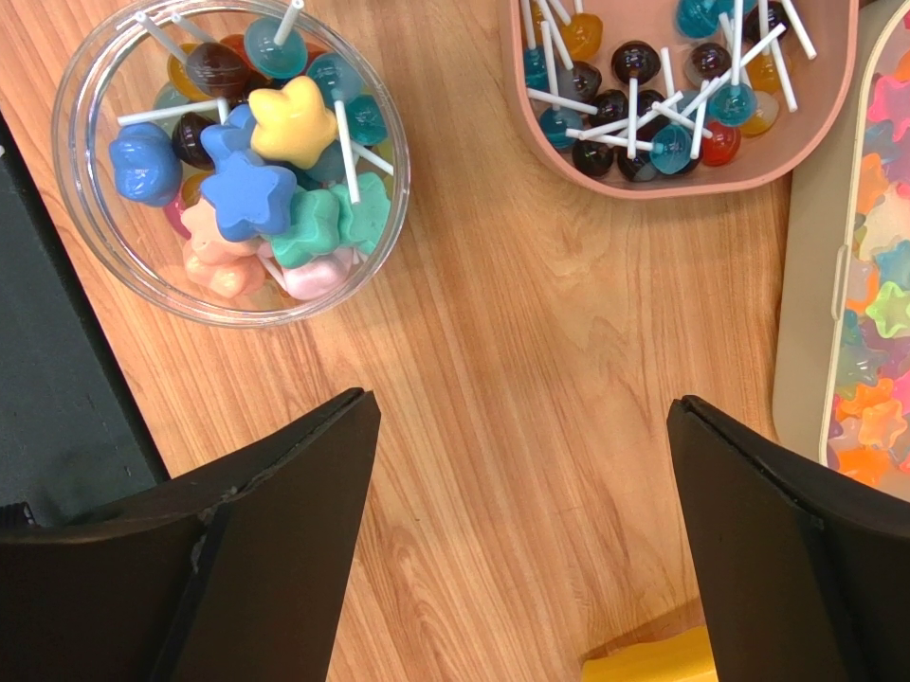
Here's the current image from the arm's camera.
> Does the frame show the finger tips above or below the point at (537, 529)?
above
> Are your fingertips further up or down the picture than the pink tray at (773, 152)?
down
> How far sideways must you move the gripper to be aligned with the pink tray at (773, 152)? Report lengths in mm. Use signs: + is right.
82
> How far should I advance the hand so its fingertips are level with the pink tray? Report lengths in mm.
92
